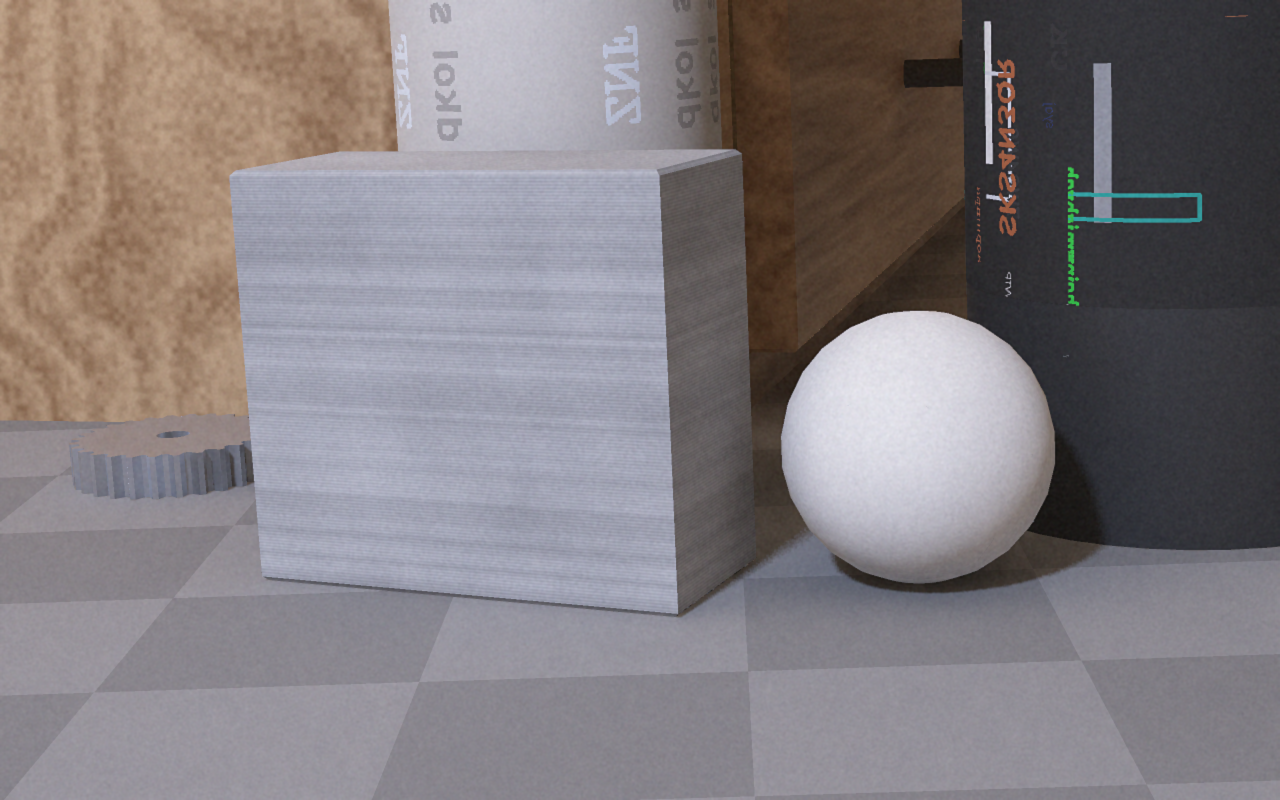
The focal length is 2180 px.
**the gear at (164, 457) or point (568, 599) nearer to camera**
Point (568, 599).

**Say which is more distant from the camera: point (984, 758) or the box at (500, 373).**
The box at (500, 373).

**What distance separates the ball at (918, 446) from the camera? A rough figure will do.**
322 mm.

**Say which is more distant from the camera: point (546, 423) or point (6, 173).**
Point (6, 173).

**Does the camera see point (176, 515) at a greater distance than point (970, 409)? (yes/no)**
Yes.

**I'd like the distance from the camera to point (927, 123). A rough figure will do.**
659 mm.

